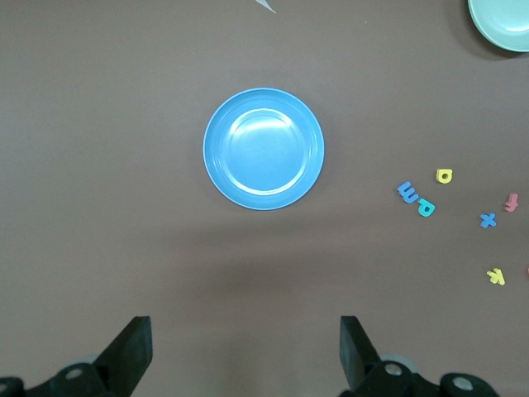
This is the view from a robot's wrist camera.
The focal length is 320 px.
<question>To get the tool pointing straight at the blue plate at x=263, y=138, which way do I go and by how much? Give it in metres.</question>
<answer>Slide 0.00 m to the right and 0.14 m up.</answer>
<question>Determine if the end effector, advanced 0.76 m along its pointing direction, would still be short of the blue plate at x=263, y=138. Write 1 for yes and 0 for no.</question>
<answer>0</answer>
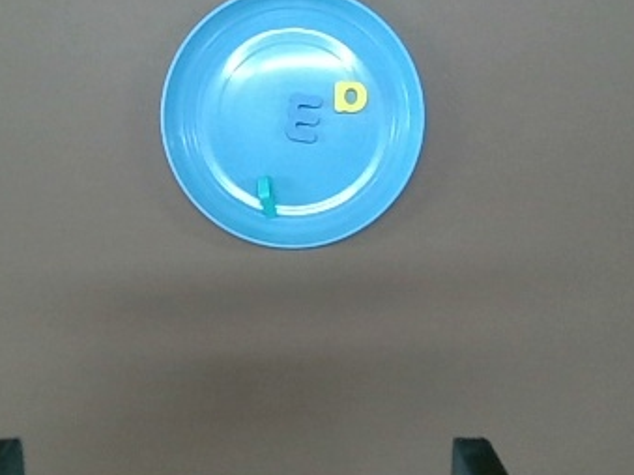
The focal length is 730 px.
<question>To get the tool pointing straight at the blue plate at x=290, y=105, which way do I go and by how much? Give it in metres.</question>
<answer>Slide 0.01 m to the right and 0.08 m up.</answer>
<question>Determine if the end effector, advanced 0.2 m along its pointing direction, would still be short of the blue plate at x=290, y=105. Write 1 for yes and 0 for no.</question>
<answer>1</answer>
